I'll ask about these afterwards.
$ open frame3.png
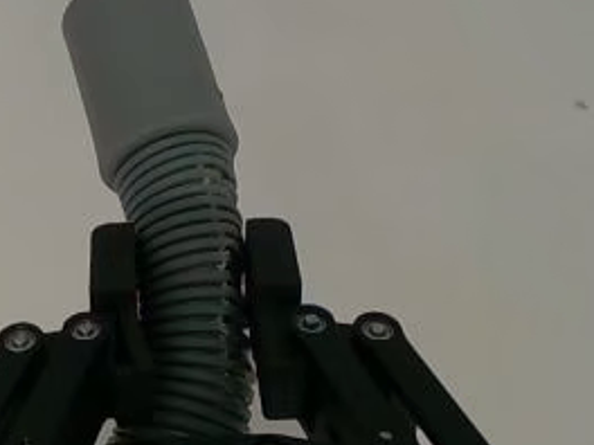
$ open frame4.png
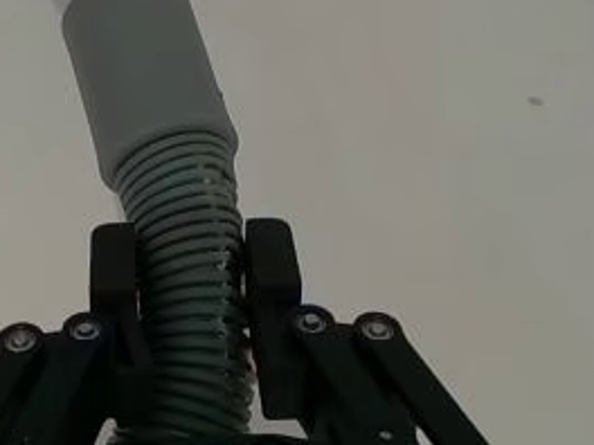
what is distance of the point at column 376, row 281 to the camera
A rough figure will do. 0.32 m
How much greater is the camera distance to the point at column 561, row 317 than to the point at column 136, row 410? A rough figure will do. 0.17 m
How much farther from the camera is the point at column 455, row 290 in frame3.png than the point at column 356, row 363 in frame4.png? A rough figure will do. 0.17 m
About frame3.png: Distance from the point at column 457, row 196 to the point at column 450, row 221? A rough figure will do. 0.01 m
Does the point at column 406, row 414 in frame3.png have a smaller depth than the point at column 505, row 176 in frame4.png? yes
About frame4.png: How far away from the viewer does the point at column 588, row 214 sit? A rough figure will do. 0.35 m
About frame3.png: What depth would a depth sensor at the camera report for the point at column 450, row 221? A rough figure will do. 0.33 m
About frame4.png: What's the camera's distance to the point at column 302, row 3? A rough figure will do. 0.38 m
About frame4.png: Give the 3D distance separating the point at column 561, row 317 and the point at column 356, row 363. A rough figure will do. 0.20 m
